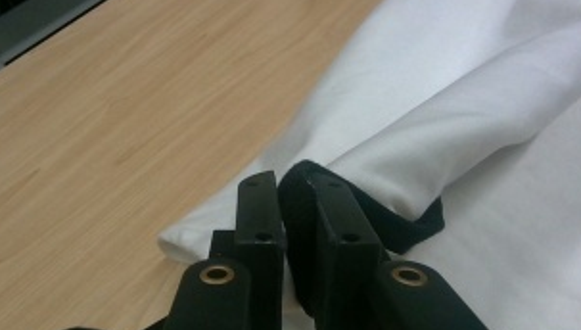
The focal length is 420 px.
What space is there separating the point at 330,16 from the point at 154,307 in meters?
0.253

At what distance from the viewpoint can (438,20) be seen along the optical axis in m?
0.214

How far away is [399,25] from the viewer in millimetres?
212

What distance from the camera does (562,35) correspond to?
0.191 metres

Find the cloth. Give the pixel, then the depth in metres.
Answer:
(514, 87), 0.176 metres

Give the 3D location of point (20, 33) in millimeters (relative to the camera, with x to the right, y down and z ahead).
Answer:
(-1103, -538, 1595)

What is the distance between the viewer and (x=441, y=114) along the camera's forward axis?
0.165m

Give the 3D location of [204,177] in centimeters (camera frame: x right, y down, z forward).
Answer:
(-5.1, 0.7, 24.0)

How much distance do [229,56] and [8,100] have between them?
21.0cm

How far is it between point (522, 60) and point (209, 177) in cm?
16.1

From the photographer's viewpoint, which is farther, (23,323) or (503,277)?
(23,323)

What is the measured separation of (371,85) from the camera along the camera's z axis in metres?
0.195

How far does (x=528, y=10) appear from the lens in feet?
0.684

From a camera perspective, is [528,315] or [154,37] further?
[154,37]

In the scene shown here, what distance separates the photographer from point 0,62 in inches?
59.56

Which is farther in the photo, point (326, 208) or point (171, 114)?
point (171, 114)

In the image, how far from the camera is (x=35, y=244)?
0.747 ft

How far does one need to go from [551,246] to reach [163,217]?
0.180m
